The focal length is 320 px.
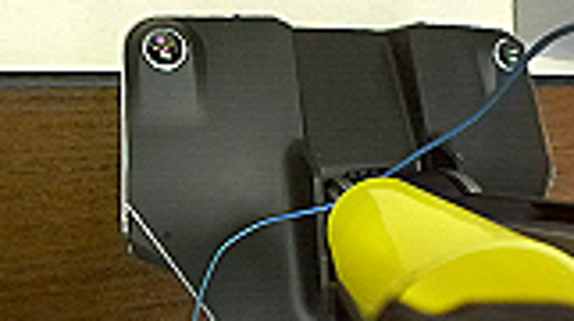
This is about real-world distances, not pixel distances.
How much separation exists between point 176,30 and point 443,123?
0.408 meters

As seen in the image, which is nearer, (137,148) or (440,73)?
(137,148)

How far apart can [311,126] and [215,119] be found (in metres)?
0.143

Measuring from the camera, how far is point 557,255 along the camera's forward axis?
14.1 cm

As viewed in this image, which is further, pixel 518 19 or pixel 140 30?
pixel 518 19

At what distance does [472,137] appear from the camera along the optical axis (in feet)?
1.659

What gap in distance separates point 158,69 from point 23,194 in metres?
0.414

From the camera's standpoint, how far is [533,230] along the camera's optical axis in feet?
0.673

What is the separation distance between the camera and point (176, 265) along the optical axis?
368 mm

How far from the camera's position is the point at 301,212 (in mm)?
389

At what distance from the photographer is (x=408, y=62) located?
0.513m

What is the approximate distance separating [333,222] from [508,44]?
51.0cm

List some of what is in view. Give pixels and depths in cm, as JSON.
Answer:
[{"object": "yellow-green bowl", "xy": [436, 247], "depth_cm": 15.5}]

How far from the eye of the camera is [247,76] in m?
0.437

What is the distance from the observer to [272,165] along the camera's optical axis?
41.9 cm

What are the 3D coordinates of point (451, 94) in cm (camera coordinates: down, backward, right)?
(-10.5, -51.0, 26.0)

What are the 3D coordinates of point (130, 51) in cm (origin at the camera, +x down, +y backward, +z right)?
(-13.7, -40.8, -19.8)

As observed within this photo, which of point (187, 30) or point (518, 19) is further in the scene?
point (518, 19)
